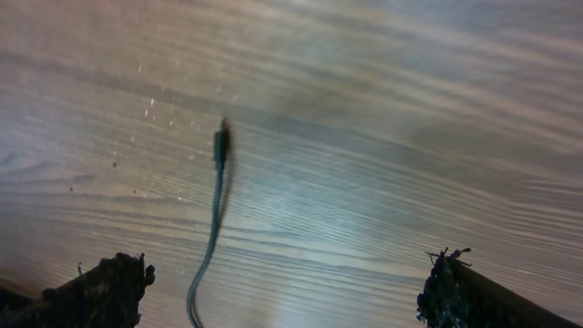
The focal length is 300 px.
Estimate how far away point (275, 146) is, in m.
0.206
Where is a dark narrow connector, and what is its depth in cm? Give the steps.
Location: (221, 135)
Edge pixels: (222, 120), (222, 169)
Span in pixels = 169 - 120 = 49 px
Real span ~ 3.6 cm
Distance from the camera = focal length * real span / span in pixels = 300 * 3.6 / 49 = 22.0 cm
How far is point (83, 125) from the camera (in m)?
0.235
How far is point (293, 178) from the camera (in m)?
0.212
